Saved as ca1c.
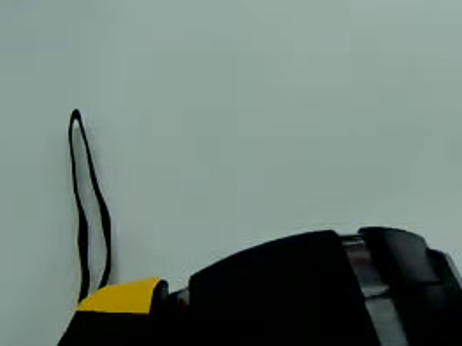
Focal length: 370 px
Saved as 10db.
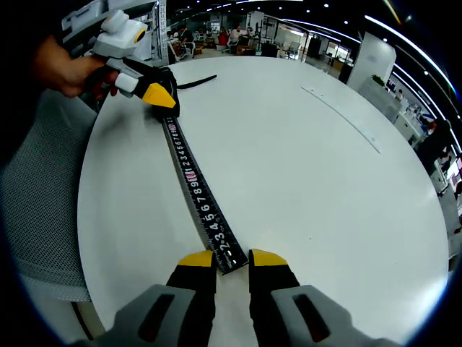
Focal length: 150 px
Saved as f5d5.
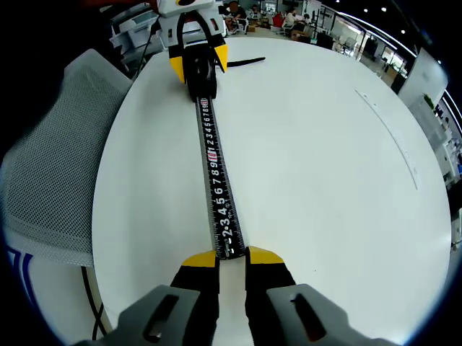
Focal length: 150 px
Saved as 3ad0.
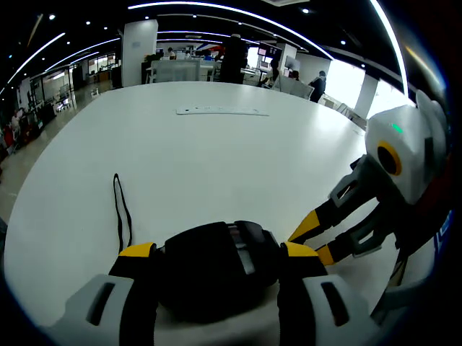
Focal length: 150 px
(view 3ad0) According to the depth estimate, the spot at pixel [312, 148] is 35.1 centimetres from the camera.
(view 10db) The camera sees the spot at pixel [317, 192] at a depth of 16.8 centimetres.
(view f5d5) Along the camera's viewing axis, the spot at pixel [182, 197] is 14.7 centimetres out.
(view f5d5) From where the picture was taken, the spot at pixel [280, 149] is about 16.9 centimetres away.
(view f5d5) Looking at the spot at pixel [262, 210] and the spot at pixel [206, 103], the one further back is the spot at pixel [206, 103].
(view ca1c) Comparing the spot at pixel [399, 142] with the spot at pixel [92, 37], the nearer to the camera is the spot at pixel [399, 142].
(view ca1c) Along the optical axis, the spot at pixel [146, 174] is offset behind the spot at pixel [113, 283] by 3.6 centimetres.
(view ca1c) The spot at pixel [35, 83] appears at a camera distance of 25.5 centimetres.
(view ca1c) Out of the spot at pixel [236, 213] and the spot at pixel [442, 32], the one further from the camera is the spot at pixel [442, 32].
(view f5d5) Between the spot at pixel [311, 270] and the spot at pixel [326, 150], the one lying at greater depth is the spot at pixel [326, 150].
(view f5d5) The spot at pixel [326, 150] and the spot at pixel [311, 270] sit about 14.3 centimetres from each other.
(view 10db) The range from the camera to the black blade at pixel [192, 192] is 14.4 centimetres.
